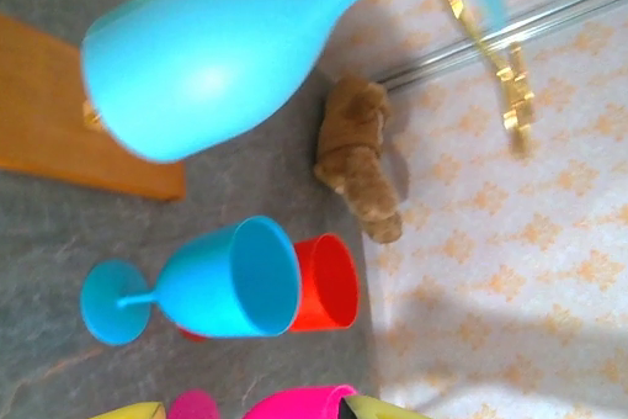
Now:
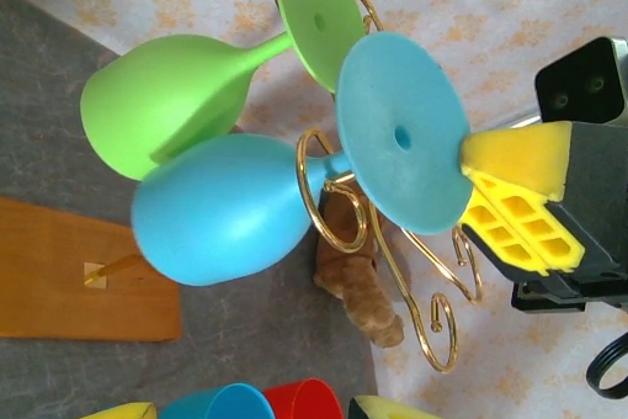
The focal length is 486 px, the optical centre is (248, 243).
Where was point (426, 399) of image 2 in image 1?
[417, 298]
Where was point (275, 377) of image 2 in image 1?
hidden
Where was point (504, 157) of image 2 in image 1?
out of view
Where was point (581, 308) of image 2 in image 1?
moved
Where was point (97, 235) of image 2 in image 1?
hidden
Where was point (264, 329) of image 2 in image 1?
[265, 211]
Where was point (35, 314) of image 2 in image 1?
[32, 146]
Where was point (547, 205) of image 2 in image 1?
out of view
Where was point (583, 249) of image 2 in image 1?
out of view
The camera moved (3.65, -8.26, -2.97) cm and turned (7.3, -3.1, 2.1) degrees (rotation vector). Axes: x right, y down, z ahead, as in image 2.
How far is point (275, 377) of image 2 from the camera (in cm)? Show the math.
Match in image 1: hidden, so can't triangulate
Depth by eye ≈ 67.1 cm
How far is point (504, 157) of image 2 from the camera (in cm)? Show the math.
Match in image 1: out of view, so can't triangulate
Depth by eye ≈ 18.3 cm
